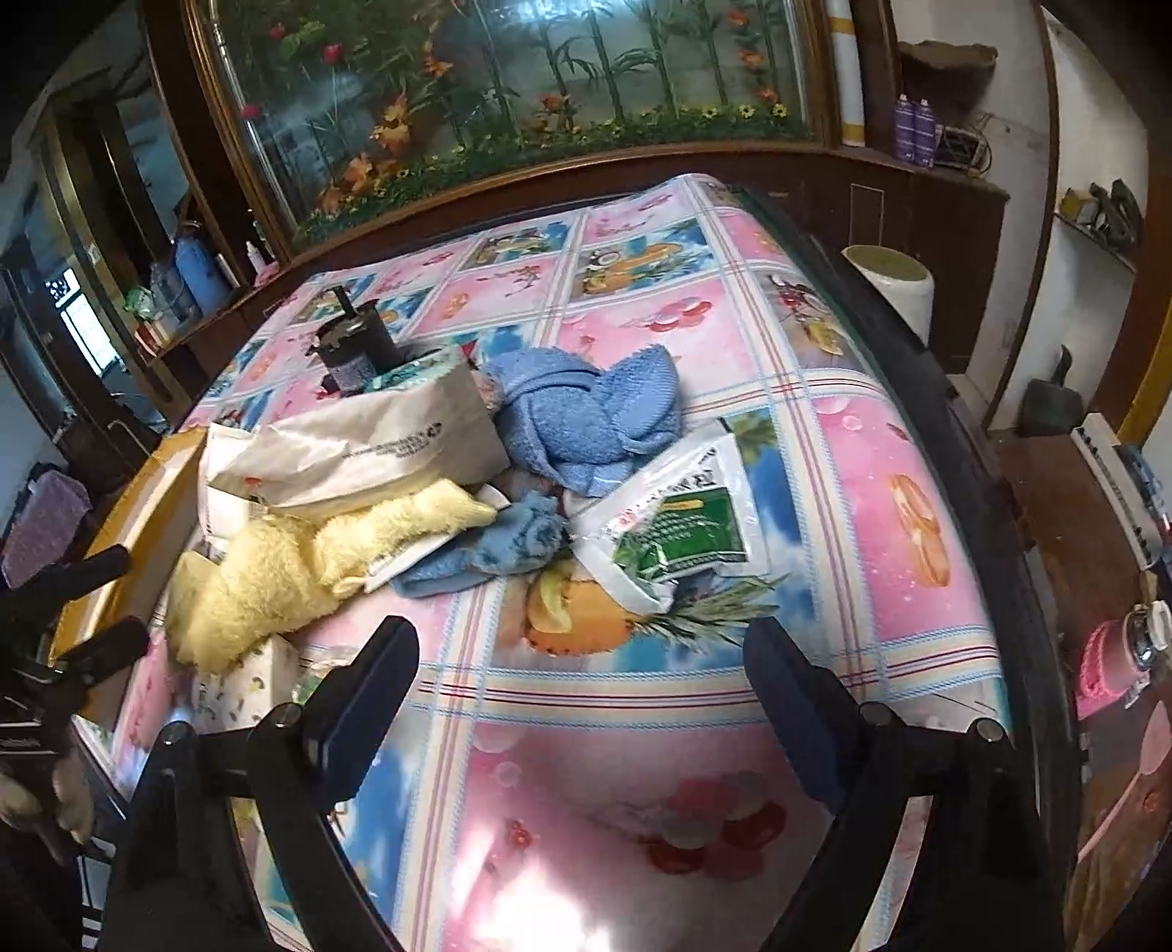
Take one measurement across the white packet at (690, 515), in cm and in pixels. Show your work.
True size: about 7.4 cm
Edges: (577, 557), (752, 493)
Size in the image = sqrt((752 - 577)^2 + (557 - 493)^2) = 186 px
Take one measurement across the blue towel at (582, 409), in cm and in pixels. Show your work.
True size: about 6.5 cm
Edges: (581, 359), (585, 495)
Size in the image = sqrt((585 - 581)^2 + (495 - 359)^2) = 136 px
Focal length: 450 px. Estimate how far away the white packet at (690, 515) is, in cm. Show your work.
Depth = focal length * true size / size in the image = 450 * 7.4 / 186 = 17.9 cm
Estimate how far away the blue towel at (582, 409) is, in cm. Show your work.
Depth = focal length * true size / size in the image = 450 * 6.5 / 136 = 21.5 cm
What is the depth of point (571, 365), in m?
0.207
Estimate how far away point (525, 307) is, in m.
0.354
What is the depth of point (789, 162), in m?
0.873
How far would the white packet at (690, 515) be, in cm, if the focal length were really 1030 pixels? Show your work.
Depth = focal length * true size / size in the image = 1030 * 7.4 / 186 = 41.0 cm
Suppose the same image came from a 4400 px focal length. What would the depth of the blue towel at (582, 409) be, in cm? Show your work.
Depth = focal length * true size / size in the image = 4400 * 6.5 / 136 = 210.3 cm
